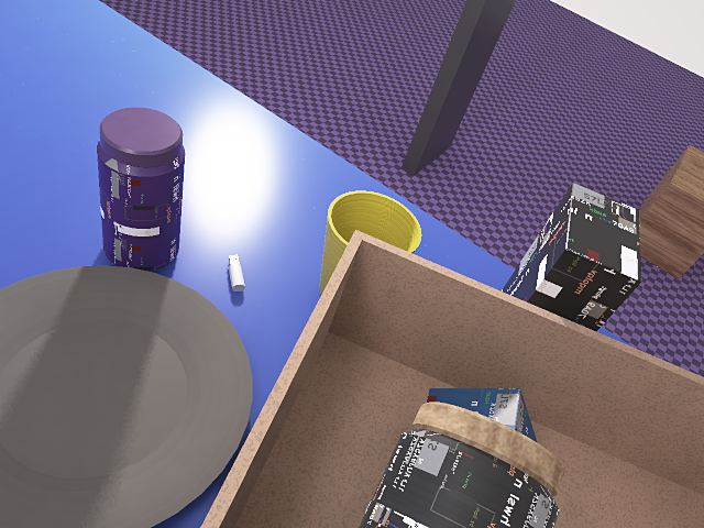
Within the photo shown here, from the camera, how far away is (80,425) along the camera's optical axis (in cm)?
41.3

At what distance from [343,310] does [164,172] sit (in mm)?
182

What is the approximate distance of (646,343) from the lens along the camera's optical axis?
6.741ft

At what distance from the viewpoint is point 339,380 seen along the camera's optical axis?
1.621ft

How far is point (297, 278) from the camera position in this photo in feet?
1.849

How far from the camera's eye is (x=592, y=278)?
0.436m

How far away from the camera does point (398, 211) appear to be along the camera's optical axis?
1.752 feet

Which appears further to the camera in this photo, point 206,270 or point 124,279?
point 206,270

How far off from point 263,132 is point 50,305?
33.8 cm

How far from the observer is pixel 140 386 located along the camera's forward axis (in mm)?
444

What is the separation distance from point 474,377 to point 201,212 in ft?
1.012

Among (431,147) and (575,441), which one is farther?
(431,147)

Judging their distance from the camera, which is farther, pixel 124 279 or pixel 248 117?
pixel 248 117

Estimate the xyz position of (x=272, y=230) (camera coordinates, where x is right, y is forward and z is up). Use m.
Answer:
(-0.081, 0.600, 0.034)

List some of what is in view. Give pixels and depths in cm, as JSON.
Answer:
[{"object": "jar", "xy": [141, 187], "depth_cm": 44.7}, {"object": "plug", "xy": [235, 274], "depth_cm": 53.5}, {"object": "plate", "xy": [113, 398], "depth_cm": 43.2}]

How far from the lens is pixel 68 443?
0.403 meters

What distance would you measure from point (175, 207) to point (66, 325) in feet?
0.411

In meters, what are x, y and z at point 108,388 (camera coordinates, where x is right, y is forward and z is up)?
(-0.180, 0.437, -0.092)
